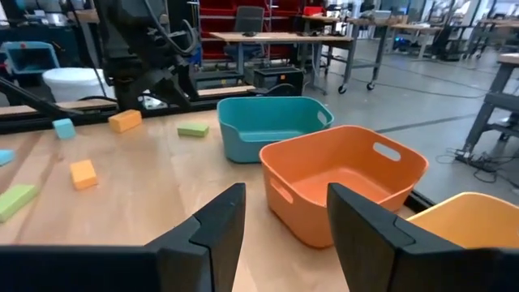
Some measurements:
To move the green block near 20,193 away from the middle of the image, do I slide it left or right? left
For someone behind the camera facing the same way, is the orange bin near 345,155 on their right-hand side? yes
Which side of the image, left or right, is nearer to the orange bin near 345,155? right
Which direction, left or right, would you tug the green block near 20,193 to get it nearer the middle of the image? right
